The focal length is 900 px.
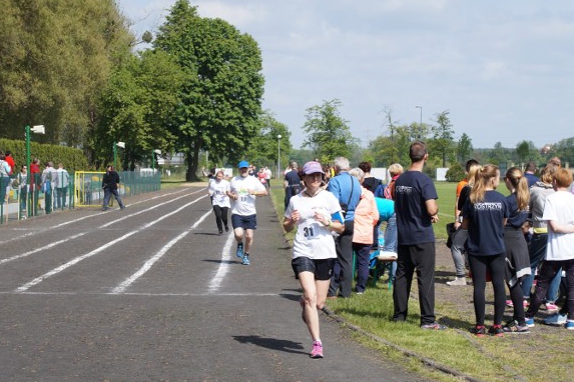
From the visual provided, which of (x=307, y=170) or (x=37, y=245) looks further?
(x=37, y=245)

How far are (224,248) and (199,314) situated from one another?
362 inches

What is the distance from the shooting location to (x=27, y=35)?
4454 centimetres

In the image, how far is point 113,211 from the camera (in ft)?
119

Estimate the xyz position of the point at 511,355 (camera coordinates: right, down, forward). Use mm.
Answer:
(2100, 1542, 8436)

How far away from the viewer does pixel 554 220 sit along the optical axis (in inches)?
389

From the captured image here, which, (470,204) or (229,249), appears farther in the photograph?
(229,249)

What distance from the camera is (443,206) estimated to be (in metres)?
41.2

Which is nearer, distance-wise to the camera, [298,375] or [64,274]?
[298,375]

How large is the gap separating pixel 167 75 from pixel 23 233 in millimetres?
47783

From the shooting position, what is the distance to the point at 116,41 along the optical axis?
223 ft

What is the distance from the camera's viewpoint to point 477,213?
9.35 m

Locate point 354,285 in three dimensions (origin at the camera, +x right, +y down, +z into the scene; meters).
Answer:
(1.01, 1.43, 13.53)

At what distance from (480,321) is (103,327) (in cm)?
400

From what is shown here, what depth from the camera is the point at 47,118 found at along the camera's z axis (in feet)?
166

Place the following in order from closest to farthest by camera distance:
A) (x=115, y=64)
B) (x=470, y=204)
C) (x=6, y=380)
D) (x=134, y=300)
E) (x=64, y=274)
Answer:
(x=6, y=380)
(x=470, y=204)
(x=134, y=300)
(x=64, y=274)
(x=115, y=64)

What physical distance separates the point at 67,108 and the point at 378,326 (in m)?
44.6

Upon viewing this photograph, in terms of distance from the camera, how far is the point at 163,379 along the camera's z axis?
280 inches

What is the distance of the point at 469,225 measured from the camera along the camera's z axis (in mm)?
9467

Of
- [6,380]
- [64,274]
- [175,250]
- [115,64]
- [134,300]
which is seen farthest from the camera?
[115,64]

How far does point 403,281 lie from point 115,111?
56.4m

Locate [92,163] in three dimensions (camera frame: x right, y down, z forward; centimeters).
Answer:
(-1599, -227, 7359)

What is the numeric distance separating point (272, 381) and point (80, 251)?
12429 millimetres
